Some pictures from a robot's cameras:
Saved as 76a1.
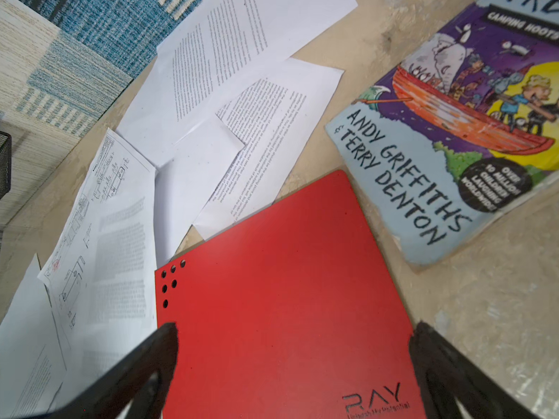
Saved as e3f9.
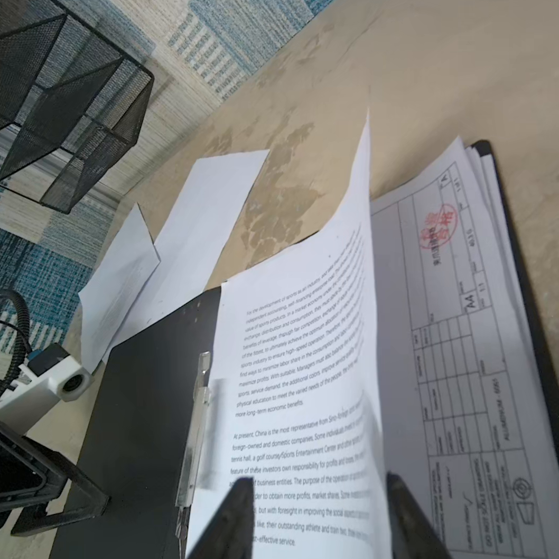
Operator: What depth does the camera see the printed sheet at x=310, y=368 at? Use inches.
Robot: 8.5 inches
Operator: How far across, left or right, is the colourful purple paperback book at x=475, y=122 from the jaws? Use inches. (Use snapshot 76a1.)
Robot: Right: 4.4 inches
